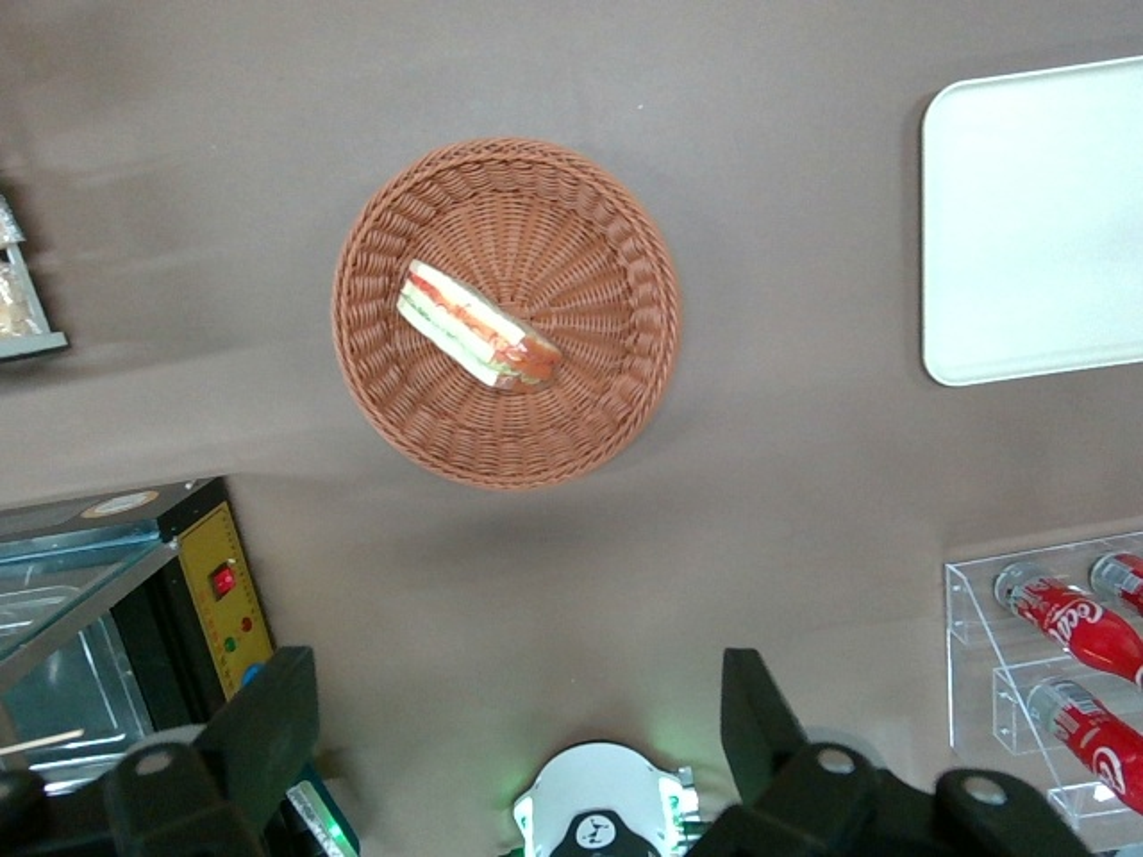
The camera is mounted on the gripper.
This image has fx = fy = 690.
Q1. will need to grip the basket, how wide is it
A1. 0.292 m wide.

